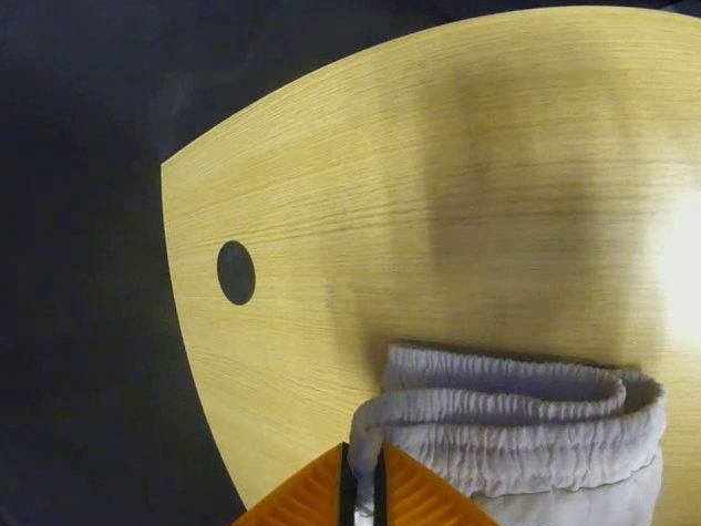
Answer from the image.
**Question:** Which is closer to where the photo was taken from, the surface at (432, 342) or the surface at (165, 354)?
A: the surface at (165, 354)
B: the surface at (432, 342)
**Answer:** B

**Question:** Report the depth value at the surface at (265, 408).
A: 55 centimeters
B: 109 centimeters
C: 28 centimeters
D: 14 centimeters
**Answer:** C

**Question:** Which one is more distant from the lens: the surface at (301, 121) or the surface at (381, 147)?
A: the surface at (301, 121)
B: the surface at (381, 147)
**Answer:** A

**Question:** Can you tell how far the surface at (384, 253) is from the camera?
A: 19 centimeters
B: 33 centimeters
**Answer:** A

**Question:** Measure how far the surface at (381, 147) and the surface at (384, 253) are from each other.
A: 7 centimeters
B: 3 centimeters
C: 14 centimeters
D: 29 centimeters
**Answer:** A

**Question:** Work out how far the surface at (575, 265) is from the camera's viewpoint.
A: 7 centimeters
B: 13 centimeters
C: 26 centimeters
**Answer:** B

